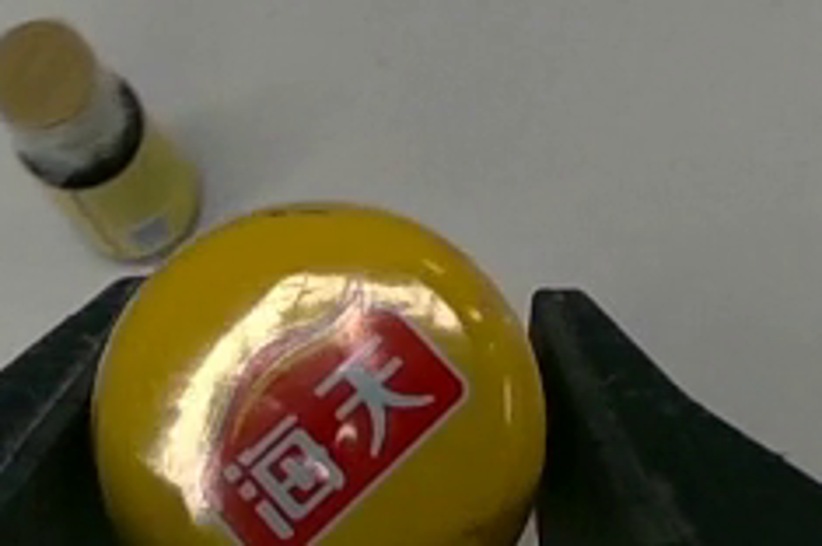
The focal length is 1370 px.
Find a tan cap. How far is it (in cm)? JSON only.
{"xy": [43, 78], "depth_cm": 33.7}
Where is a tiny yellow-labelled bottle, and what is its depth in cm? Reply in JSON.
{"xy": [89, 141], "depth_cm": 35.7}
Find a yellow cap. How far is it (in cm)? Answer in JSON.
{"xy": [316, 393], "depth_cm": 10.0}
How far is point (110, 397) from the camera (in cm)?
10.5
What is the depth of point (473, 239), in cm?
48.1
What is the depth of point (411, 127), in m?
0.490
